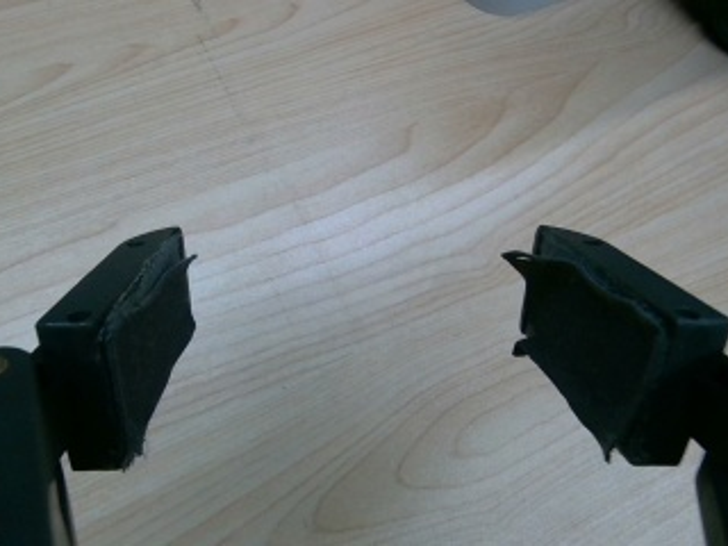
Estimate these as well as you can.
The point at (337, 253) vs the point at (604, 30): is the first one nearer the camera? Reply YES or NO.
=> YES.
Is the distance from the camera to the point at (704, 205) smaller than the distance from the camera to the point at (369, 356)? Reply YES or NO.
=> NO.
what is distance between the point at (21, 144) and the point at (604, 30)
=> 29.2 cm.
what depth is the point at (217, 155) at
=> 20.5 cm.
